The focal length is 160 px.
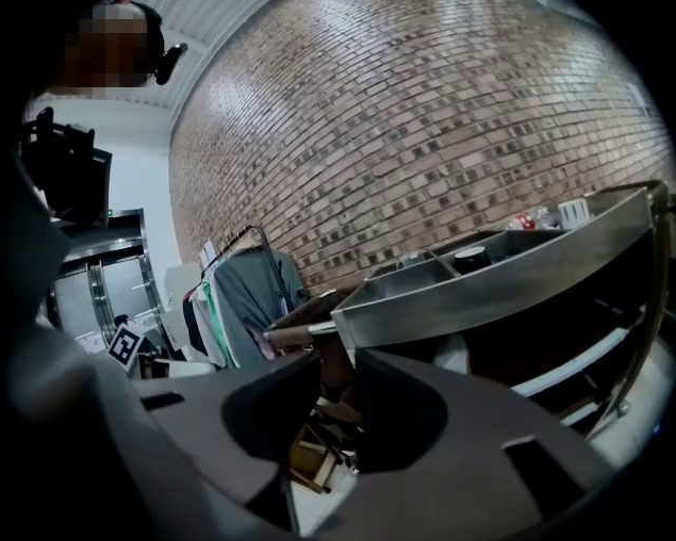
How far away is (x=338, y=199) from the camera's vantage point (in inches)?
29.71

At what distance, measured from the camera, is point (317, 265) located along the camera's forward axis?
89.0cm

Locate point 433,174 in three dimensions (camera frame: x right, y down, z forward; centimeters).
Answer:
(40.1, -40.1, 55.1)

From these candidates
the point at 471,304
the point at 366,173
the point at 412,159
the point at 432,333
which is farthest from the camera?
the point at 366,173

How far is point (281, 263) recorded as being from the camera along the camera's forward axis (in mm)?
725

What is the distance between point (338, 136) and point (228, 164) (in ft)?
3.48

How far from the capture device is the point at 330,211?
787mm

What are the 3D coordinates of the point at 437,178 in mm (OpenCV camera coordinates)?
(413, -382, 550)

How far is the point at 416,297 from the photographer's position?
0.707ft

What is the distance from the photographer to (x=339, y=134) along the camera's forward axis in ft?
2.19

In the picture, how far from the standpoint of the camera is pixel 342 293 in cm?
74.6

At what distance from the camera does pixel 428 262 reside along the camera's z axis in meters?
0.38

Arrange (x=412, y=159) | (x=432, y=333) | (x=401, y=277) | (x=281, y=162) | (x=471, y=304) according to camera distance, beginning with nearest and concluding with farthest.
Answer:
(x=471, y=304) → (x=432, y=333) → (x=401, y=277) → (x=412, y=159) → (x=281, y=162)

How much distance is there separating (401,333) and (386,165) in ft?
2.28

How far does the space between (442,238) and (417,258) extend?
194 mm

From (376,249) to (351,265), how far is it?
0.488 ft

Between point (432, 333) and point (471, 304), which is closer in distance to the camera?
point (471, 304)

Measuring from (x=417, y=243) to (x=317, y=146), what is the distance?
716 mm

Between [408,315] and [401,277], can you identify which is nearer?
[408,315]

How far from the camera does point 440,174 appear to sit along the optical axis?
540 mm

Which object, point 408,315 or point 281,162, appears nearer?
point 408,315

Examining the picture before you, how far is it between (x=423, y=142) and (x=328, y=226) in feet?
1.96

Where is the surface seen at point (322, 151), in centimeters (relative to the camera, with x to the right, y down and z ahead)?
(-8.4, -62.4, 72.6)
